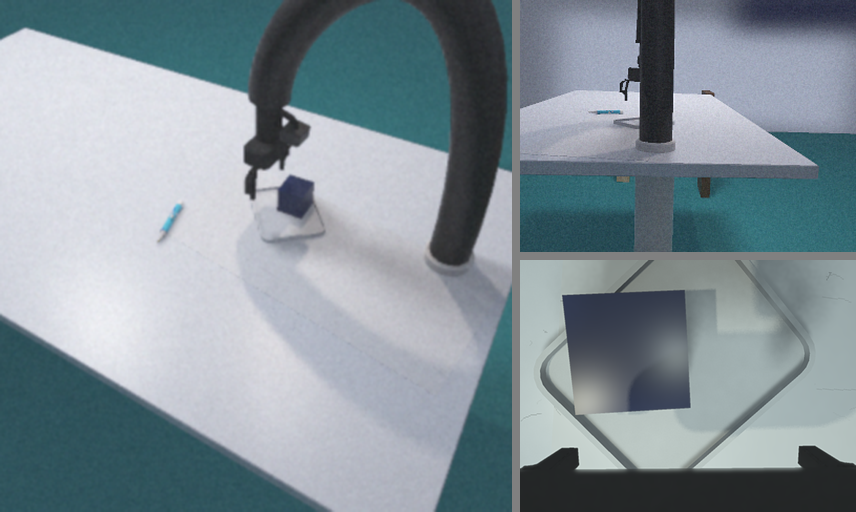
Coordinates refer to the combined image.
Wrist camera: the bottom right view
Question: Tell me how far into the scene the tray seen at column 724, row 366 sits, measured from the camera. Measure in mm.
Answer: Around 180 mm.

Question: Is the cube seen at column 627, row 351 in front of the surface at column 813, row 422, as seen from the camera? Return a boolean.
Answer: True

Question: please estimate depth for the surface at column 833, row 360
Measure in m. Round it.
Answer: Around 0.19 m.

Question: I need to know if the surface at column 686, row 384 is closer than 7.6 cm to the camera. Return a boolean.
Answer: False

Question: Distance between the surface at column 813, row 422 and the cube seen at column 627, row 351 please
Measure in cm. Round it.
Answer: Around 15 cm.

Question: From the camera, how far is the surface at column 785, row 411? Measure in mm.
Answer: Around 190 mm.

